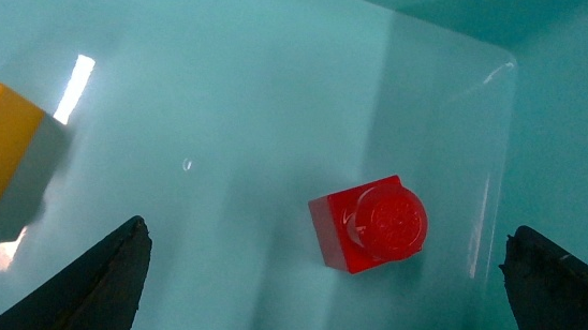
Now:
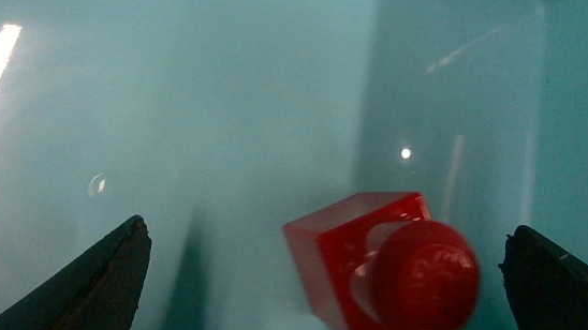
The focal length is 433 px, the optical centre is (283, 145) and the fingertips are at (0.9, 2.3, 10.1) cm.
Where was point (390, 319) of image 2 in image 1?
[366, 240]
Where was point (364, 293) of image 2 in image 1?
[354, 230]
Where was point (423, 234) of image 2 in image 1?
[389, 191]
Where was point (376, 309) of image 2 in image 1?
[359, 236]
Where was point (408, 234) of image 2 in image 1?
[381, 192]
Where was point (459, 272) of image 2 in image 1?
[410, 213]
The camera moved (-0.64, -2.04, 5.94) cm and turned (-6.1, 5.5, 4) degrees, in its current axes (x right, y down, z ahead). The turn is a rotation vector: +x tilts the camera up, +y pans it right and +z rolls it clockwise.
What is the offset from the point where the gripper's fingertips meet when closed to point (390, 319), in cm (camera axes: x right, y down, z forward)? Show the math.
In image 1: (366, 240)
Lens distortion: small
Without the rotation = (366, 240) rotated by (6.1, -5.5, -4) degrees = (327, 187)
Parallax in y = 187 − 319 = -132 px
Pixels from centre = 187 − 145 = 42 px
Depth = (focal length × move down − pixels from centre × move ahead) / parallax = (433 × (-2.04) − 42 × 5.94) / (-132) = (-883.32 − 249.48) / (-132) = -1132.8 / (-132) = 8.6 cm
Right of the camera = (x − centre x) × depth / focal length = (390 − 283) × 8.6 / 433 = 2.1 cm
Down from the camera = (y − centre y) × depth / focal length = (319 − 145) × 8.6 / 433 = 3.5 cm
From the fingertips = (right, down, depth) − fingertips = (2.1, 3.5, 8.6) − (0.9, 2.3, 10.1) = (1.2, 1.2, -1.5) cm
Would closing now pinch that exact spot? yes
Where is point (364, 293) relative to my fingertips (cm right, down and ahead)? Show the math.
In image 1: (354, 230)
Lens distortion: small
Without the rotation = (354, 230) rotated by (6.1, -5.5, -4) degrees = (315, 179)
Parallax in y = 179 − 293 = -114 px
Pixels from centre = 179 − 145 = 34 px
Depth = (focal length × move down − pixels from centre × move ahead) / parallax = (433 × (-2.04) − 34 × 5.94) / (-114) = (-883.32 − 201.96) / (-114) = -1085.28 / (-114) = 9.5 cm
Right of the camera = (x − centre x) × depth / focal length = (364 − 283) × 9.5 / 433 = 1.8 cm
Down from the camera = (y − centre y) × depth / focal length = (293 − 145) × 9.5 / 433 = 3.2 cm
From the fingertips = (right, down, depth) − fingertips = (1.8, 3.2, 9.5) − (0.9, 2.3, 10.1) = (0.9, 0.9, -0.6) cm
Would closing now pinch that exact spot? yes
